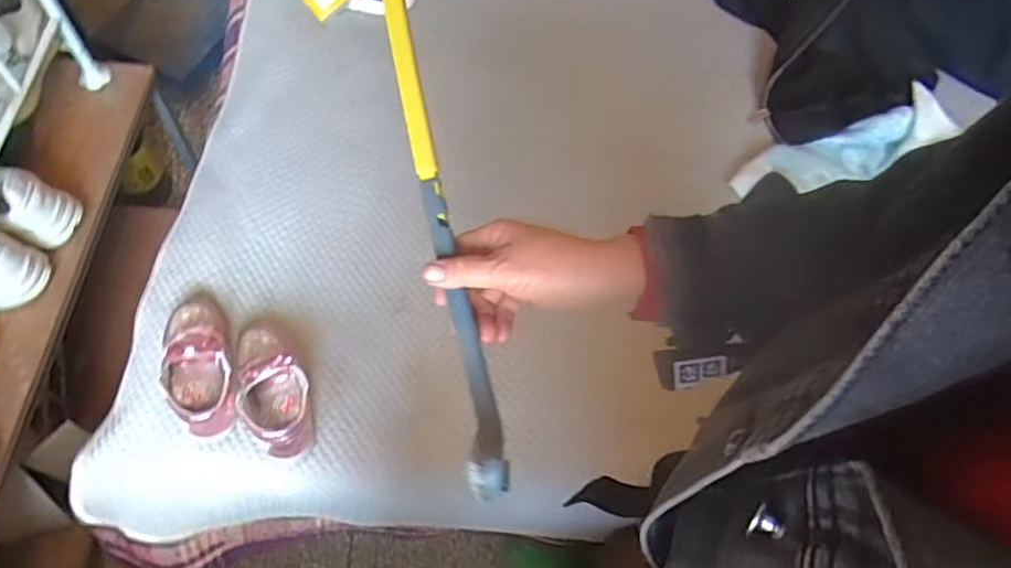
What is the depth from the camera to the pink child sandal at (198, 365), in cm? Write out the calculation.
Opposite edges: (193, 294), (200, 436)
Real size parallel to the image plane ≈ 17.0 cm
Size in the image = √((200 − 193)² + (436 − 294)²) = 142 px
Focal length ≈ 630 px
Distance from the camera = focal length × real size ÷ size in the image = 630 × 17.0 ÷ 142 = 75.4 cm
